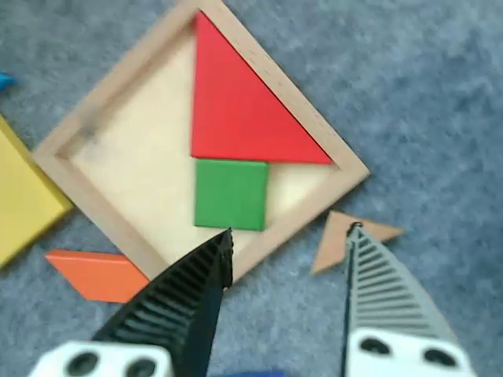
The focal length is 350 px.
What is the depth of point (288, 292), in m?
0.191
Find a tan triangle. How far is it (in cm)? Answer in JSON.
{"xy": [334, 239], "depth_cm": 17.4}
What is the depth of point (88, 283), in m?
0.194
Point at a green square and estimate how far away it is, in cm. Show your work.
Location: (231, 195)
Opposite edges: (194, 191), (266, 197)
Size in the image = √((266 − 194)² + (197 − 191)²) = 72 px
Physical size ≈ 3.6 cm
Depth = focal length × physical size / size in the image = 350 × 3.6 / 72 = 17.5 cm
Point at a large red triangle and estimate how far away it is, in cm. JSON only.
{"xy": [236, 110], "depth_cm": 16.7}
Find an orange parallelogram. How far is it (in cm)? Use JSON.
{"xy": [98, 273], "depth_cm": 19.2}
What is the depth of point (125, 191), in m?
0.189
